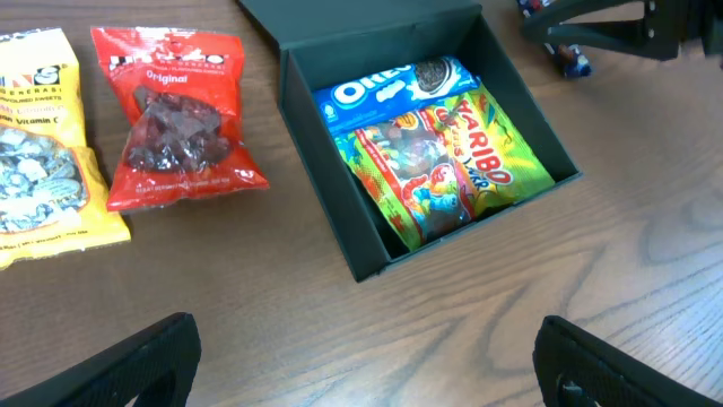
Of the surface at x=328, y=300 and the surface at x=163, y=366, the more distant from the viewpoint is the surface at x=328, y=300.
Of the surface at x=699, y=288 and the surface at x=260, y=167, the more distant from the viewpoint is the surface at x=699, y=288.
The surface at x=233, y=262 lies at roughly 293 millimetres from the camera.
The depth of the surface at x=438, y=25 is 326 millimetres.
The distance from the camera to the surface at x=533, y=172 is 334 millimetres.
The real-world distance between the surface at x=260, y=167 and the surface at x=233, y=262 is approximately 86 millimetres.
